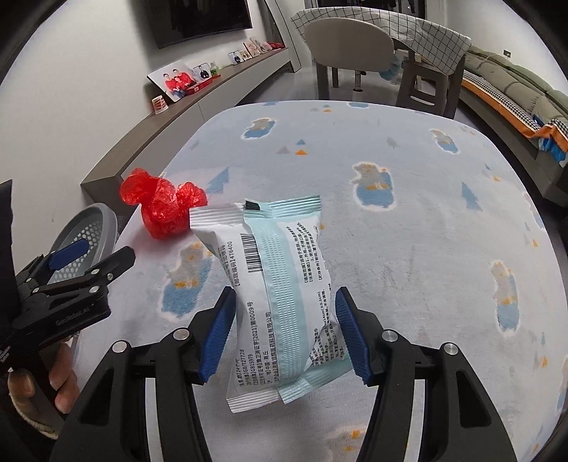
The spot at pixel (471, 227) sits 191 millimetres from the camera.
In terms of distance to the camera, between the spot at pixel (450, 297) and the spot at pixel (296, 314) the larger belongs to the spot at pixel (450, 297).
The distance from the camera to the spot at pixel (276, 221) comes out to 118 millimetres.
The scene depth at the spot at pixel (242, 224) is 108 millimetres.
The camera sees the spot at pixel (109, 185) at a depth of 537 millimetres.
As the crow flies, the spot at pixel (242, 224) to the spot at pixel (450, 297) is 191 millimetres.
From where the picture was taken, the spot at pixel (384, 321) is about 159 millimetres away.
